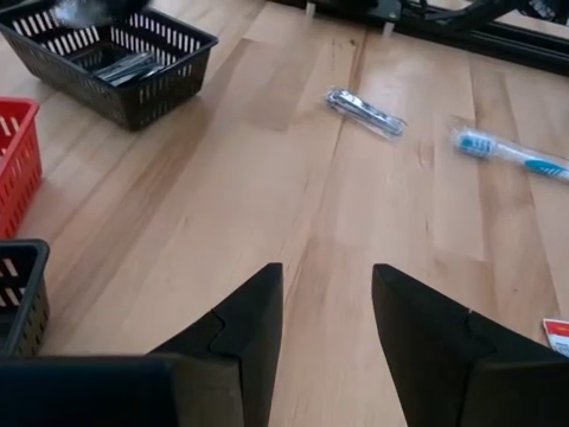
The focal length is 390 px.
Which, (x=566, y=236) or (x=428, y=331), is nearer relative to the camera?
(x=428, y=331)

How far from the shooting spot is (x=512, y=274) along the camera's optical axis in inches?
11.13

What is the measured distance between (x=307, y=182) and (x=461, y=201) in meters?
0.13

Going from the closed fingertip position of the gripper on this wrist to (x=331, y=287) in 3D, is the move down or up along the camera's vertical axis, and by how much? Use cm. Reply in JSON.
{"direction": "down", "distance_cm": 3.0}

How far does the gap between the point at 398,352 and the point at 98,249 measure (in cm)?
22.4

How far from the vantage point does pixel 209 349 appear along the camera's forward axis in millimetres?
62

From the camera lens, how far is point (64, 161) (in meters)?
0.30

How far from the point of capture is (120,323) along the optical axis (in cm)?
22.5

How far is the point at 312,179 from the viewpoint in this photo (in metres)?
0.32

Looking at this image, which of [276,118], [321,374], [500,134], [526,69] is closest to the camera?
[321,374]

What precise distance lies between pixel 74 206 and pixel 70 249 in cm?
3.6

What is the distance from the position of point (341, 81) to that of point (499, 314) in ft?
0.93

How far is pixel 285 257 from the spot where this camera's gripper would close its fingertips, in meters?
0.16

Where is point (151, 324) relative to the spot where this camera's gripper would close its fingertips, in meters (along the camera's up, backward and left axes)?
(-0.045, -0.117, 0.091)

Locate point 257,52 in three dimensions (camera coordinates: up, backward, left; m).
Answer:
(0.182, -0.437, 0.030)

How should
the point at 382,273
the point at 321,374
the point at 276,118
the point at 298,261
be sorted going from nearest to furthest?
1. the point at 382,273
2. the point at 321,374
3. the point at 298,261
4. the point at 276,118

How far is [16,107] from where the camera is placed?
0.25 m

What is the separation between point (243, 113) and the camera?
36.3 centimetres

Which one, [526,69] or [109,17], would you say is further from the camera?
[526,69]

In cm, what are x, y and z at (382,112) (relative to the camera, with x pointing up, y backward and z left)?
(10.1, -38.1, -9.8)

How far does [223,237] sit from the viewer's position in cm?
27.2

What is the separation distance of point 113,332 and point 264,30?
395 mm

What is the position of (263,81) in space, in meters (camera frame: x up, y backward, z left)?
(0.138, -0.401, 0.021)

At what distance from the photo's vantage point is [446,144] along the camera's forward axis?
37.4 cm

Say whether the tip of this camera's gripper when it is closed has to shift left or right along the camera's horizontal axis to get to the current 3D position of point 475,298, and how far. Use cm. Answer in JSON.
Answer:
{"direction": "right", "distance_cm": 12.2}

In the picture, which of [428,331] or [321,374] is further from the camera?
[321,374]

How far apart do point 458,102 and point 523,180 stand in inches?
4.80
